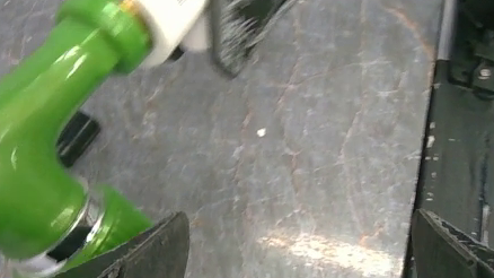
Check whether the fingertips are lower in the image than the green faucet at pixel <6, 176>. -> Yes.
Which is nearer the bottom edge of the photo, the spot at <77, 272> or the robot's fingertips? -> The spot at <77, 272>.
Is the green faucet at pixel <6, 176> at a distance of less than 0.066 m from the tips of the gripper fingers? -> No.
